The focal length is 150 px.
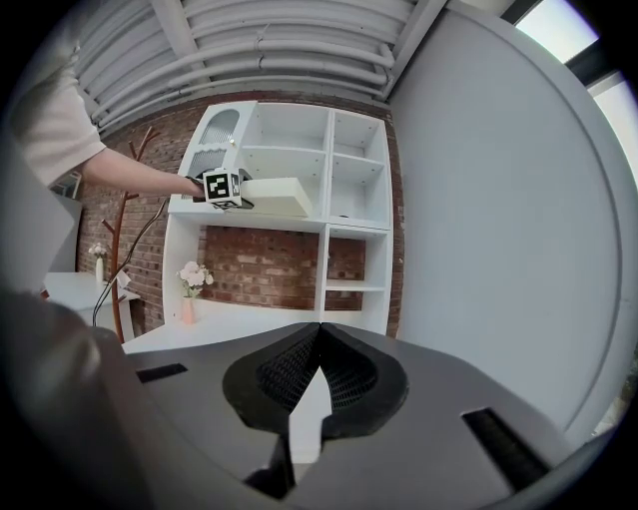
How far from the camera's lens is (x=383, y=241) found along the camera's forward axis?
636mm

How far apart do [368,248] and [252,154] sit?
0.749 metres

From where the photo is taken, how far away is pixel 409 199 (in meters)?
0.908

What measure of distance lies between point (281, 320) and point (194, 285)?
1.507 ft

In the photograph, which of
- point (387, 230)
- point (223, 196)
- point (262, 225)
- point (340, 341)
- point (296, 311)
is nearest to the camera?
point (340, 341)

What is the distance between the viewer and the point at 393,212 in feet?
3.173

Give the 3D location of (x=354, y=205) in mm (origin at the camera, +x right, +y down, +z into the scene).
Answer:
(210, -291, 839)

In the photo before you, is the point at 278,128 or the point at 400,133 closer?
the point at 278,128

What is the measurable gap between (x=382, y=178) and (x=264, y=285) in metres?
0.854

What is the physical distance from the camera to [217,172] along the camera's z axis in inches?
10.13

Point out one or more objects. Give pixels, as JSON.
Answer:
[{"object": "coat rack", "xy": [115, 245]}]

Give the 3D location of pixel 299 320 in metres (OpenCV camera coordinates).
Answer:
(-0.108, 0.356, 0.777)

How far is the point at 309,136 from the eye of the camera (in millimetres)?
795

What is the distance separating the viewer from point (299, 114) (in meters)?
0.628

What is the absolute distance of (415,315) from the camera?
82.1 cm

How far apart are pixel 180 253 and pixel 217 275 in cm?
26.7

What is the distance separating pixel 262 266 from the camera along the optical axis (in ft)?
2.769
